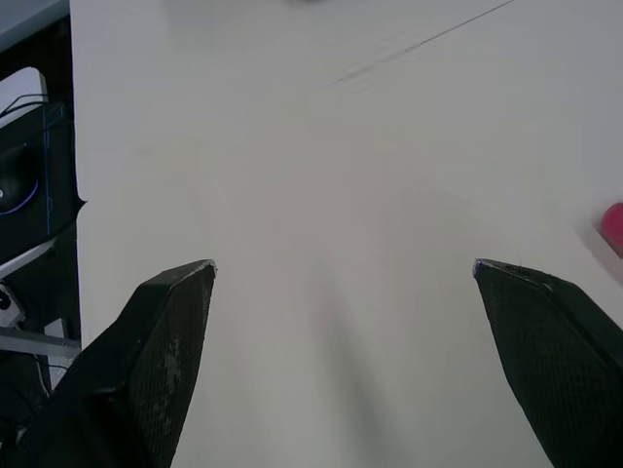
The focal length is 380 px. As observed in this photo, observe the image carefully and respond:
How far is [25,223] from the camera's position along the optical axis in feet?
1.442

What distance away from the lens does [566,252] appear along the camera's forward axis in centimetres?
18.3

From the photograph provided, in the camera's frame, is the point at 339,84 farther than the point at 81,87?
No

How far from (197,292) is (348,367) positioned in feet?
0.408

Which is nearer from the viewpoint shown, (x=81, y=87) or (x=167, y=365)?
(x=167, y=365)

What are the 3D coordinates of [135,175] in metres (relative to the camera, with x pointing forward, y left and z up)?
(0.293, 0.136, 0.045)

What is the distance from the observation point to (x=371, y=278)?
0.205 metres

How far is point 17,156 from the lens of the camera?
482mm

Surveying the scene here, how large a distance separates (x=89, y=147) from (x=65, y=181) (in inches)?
6.43

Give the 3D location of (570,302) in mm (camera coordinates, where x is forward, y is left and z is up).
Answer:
(69, -47, -12)

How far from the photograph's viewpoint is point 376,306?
7.79 inches

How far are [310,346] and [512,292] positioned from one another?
0.133m

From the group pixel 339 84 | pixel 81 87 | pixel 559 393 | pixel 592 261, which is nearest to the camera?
pixel 559 393

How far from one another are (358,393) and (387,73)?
208mm

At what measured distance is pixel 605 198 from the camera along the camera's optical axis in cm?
18.9

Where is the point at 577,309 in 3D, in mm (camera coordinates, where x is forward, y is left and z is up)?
(67, -47, -13)

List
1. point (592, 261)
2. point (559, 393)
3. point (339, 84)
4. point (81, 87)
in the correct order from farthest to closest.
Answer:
point (81, 87), point (339, 84), point (592, 261), point (559, 393)

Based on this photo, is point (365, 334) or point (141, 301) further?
point (365, 334)

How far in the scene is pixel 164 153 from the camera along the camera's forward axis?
294mm

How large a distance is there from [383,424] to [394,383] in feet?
0.062

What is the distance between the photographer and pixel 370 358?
0.189 m

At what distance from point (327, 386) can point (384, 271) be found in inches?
2.57

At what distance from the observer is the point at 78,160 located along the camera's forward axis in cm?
32.1
